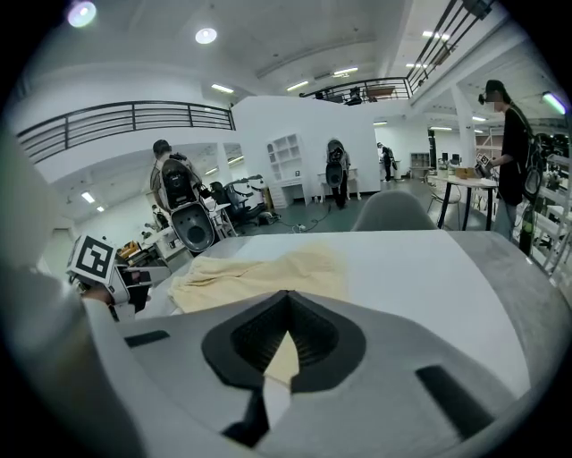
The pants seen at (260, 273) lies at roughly 12.7 in from the camera.
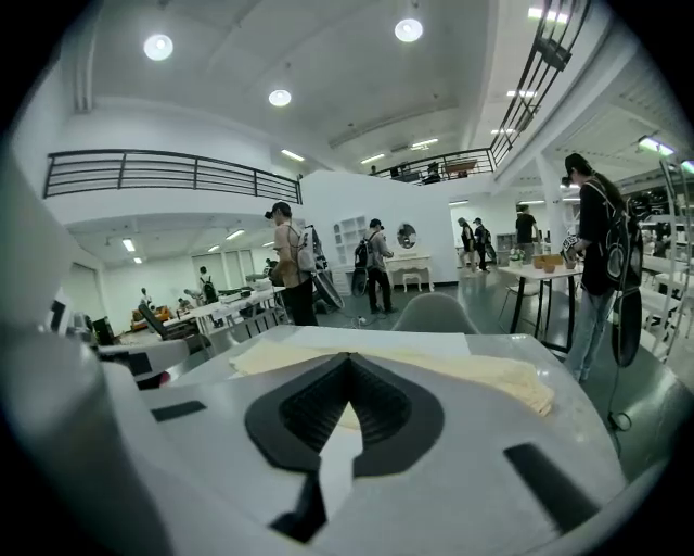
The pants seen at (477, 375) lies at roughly 12.0 in from the camera.
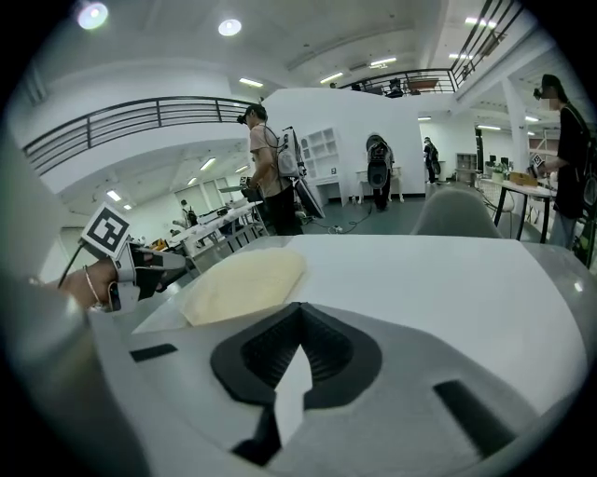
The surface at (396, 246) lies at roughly 11.7 in from the camera.
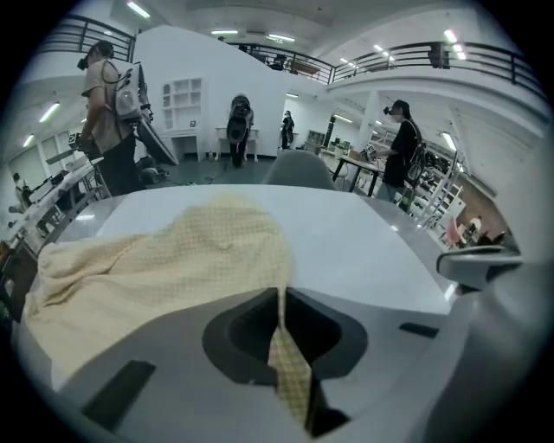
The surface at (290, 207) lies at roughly 11.1 in from the camera.
